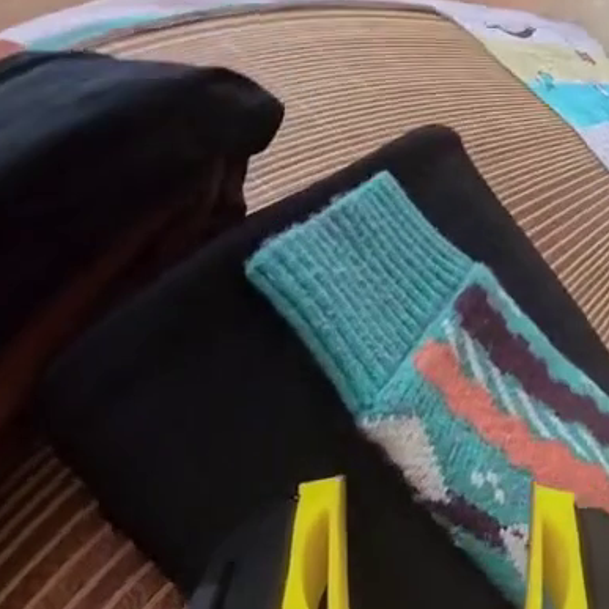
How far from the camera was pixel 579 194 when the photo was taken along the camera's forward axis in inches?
23.20

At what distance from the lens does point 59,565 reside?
0.197 metres

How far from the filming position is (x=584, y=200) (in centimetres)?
58.5

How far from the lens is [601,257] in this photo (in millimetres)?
517

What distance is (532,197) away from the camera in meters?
0.525

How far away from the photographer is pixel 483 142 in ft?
1.824

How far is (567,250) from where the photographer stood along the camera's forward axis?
487mm

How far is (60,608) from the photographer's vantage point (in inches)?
7.23
